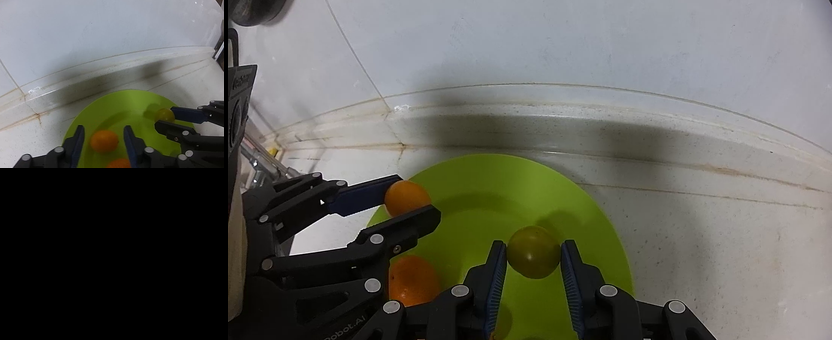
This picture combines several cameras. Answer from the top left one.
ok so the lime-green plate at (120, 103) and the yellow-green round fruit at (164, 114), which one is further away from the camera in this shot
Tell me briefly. The lime-green plate.
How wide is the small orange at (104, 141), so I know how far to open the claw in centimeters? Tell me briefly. Looks like 3.8 cm.
